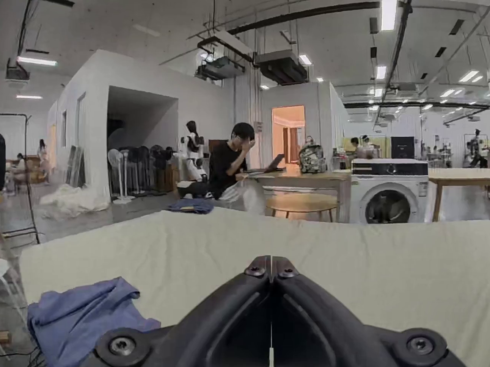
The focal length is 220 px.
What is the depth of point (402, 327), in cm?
30.9
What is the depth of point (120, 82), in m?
3.571
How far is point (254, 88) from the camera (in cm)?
677.2
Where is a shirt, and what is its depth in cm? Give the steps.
Location: (223, 156)
Endpoints: (219, 197), (226, 143)
Size in the image = √((226 − 219)² + (197 − 143)²) = 54 px
Real size ≈ 52.6 cm
Depth = focal length × real size / size in the image = 220 × 52.6 / 54 = 214.3 cm
